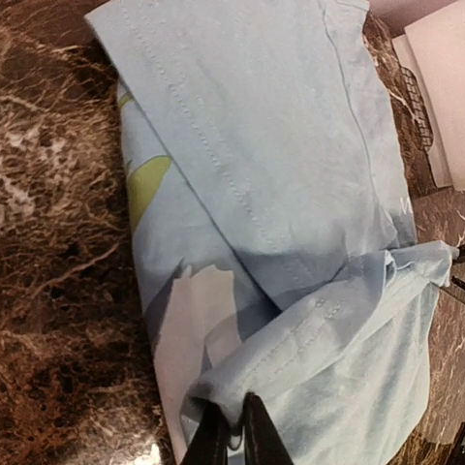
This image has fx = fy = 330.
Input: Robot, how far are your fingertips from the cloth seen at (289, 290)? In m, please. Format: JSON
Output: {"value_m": 0.064}
